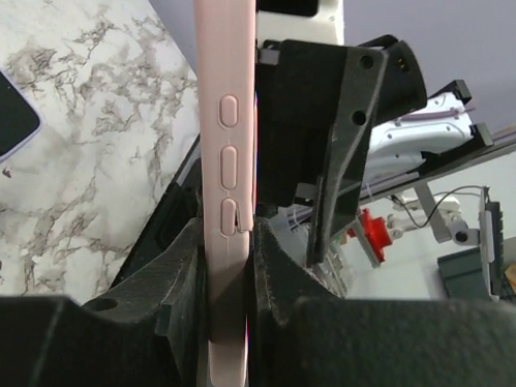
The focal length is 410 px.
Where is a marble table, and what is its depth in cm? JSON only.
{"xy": [100, 129], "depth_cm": 46.2}
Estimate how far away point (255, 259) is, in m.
0.101
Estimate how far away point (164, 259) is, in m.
0.100
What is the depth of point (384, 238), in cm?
147.6
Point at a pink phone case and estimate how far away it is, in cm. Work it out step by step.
Pixel: (223, 78)
Edge pixels: (202, 156), (254, 156)
Apparent size = 254 − 202 = 52 px
True size ≈ 1.2 cm
Distance from the camera = focal length × true size / apparent size = 410 × 1.2 / 52 = 9.5 cm
